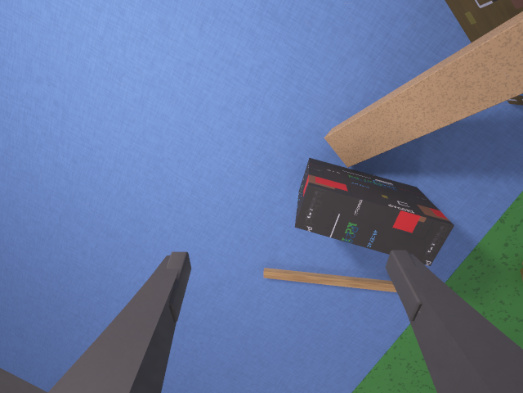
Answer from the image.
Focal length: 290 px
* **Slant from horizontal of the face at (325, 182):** 90°
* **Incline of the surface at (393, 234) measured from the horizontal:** 0°
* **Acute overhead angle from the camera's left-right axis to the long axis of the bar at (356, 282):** 0°
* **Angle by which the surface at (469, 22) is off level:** 90°
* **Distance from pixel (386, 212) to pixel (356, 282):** 16.5 cm
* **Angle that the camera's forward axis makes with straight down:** 24°
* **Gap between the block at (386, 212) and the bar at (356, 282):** 8.9 cm
